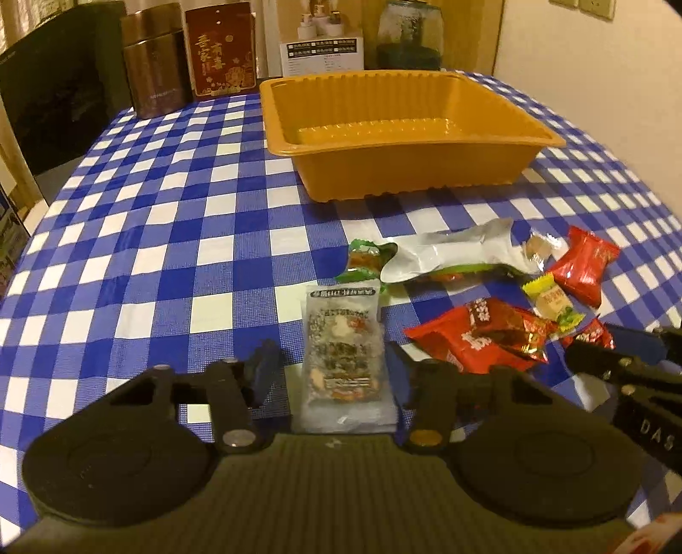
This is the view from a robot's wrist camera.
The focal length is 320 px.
which one is more distant pixel (253, 238) or the small red candy at (590, 335) -> pixel (253, 238)
In this picture, how far from the camera is the green wrapped snack at (365, 260) (mm)? Just the number. -> 200
Compare the depth of the dark red candy at (507, 326) and the tabletop at (170, 238); which is closer to the camera? -> dark red candy
Of pixel (237, 103) and pixel (76, 261), which sits deeper in the scene? -> pixel (237, 103)
Determine whether pixel (322, 377) is positioned at a distance of less than 72 millimeters from the camera. -> no
Which has the larger distance to the camera, pixel (227, 88) or pixel (132, 295)? -> pixel (227, 88)
What is the distance between the camera and pixel (402, 19) (mm)? Just the number. -> 414
